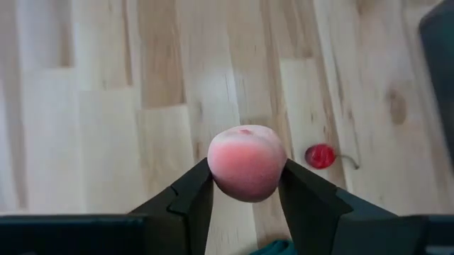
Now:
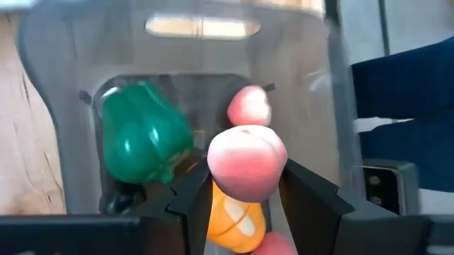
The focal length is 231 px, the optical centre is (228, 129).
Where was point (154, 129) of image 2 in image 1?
out of view
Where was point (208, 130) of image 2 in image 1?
out of view
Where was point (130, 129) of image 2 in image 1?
out of view
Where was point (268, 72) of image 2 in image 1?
out of view
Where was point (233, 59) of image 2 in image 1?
out of view
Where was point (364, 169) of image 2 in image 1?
out of view
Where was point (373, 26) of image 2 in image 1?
out of view
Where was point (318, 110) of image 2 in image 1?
out of view
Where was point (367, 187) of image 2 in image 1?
out of view
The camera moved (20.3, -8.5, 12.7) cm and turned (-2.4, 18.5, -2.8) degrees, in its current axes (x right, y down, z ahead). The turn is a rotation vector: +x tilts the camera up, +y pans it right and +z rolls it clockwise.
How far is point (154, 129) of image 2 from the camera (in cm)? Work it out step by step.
In image 1: out of view, so can't triangulate
Depth by eye ≈ 11.7 cm
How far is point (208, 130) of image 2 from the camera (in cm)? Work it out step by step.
In image 1: out of view, so can't triangulate
Depth by eye ≈ 17.8 cm
